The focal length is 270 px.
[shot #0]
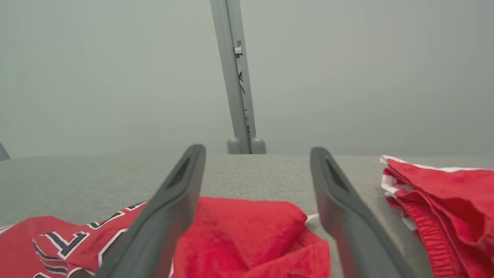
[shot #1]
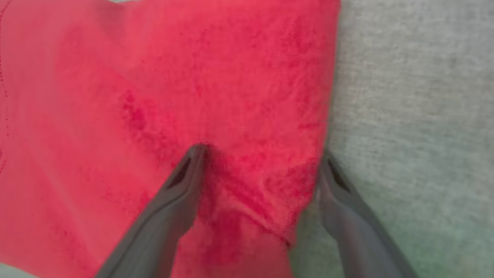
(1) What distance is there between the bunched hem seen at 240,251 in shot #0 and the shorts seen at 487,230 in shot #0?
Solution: 17.3cm
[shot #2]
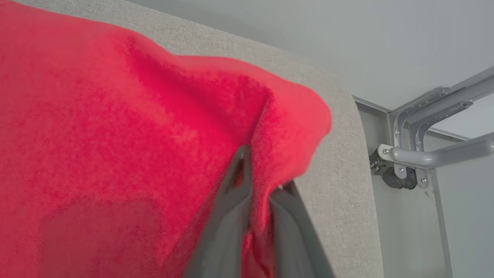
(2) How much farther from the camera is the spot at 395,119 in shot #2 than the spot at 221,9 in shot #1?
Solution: 62.1cm
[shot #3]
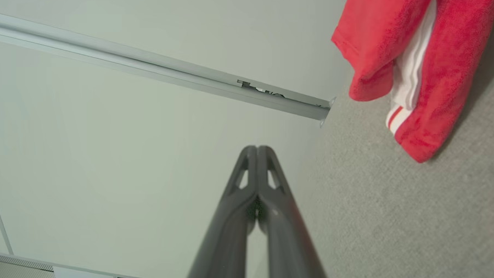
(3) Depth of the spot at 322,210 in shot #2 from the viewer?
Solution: 25.7cm
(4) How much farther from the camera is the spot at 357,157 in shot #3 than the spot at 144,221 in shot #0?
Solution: 21.3cm
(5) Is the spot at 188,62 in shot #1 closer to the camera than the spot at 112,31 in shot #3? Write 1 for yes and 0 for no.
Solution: 1
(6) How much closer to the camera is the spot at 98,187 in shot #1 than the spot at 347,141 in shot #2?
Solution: 17.5cm
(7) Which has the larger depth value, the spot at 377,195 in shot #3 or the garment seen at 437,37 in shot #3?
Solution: the spot at 377,195 in shot #3
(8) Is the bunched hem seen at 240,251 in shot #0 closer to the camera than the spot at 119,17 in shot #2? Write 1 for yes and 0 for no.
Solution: 1
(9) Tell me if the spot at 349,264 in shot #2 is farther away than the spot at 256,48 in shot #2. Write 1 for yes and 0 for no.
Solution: 0
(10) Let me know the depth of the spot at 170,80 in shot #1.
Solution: 11.7cm
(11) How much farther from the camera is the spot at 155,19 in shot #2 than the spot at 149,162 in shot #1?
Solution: 15.7cm
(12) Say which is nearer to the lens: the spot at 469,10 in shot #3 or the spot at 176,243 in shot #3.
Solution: the spot at 469,10 in shot #3
